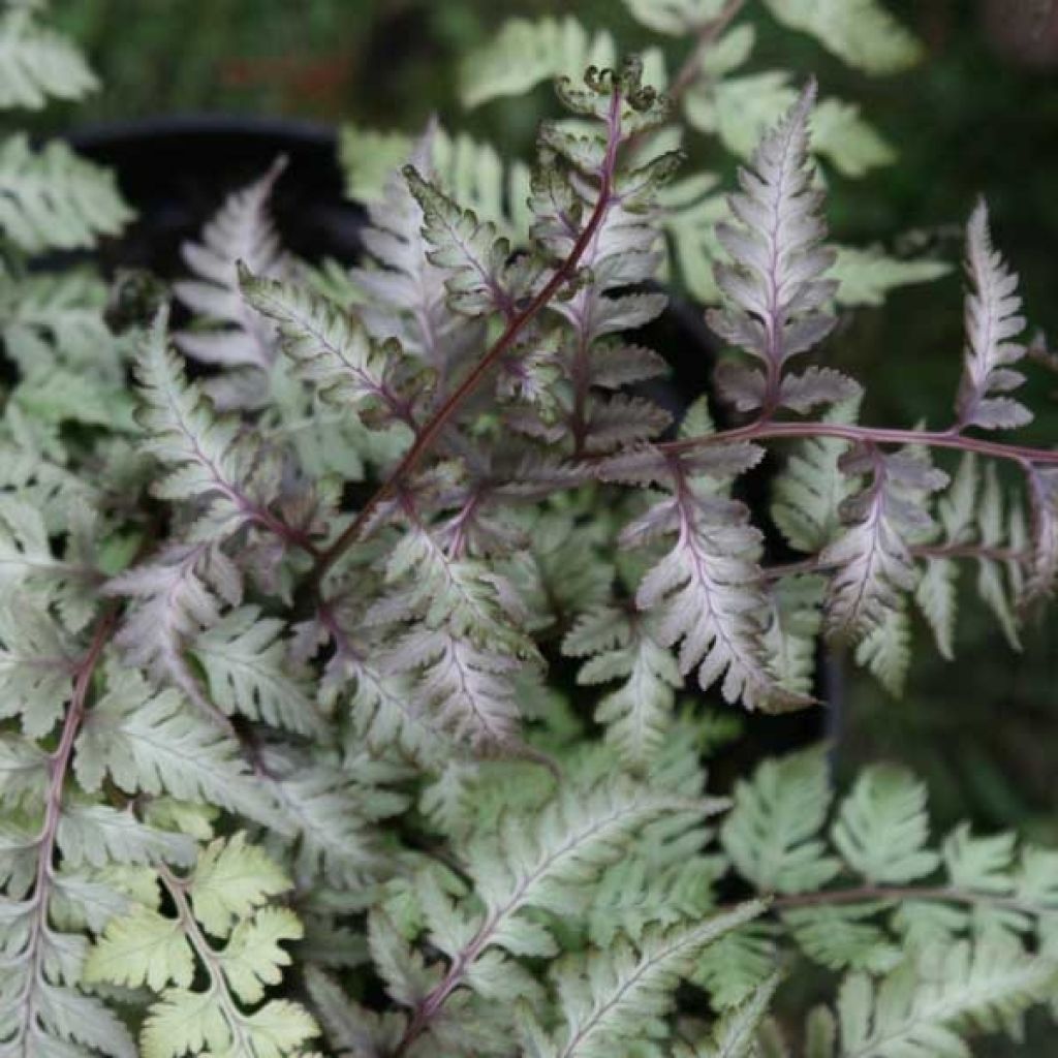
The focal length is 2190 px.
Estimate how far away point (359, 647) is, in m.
0.490
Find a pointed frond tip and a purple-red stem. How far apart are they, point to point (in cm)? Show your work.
Pointed frond tip: pixel (778, 275), depth ≈ 46.0 cm
Purple-red stem: pixel (484, 364), depth ≈ 44.5 cm
Gap across the image ≈ 6.5 cm
Depth gap = 46.0 - 44.5 = 1.5 cm
Distance = sqrt(gap across the image^2 + depth gap^2) = sqrt(6.5^2 + 1.5^2) = 6.7 cm
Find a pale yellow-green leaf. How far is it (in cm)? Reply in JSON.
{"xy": [232, 882], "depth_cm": 47.6}
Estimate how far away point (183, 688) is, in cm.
47.5
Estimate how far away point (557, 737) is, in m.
0.558
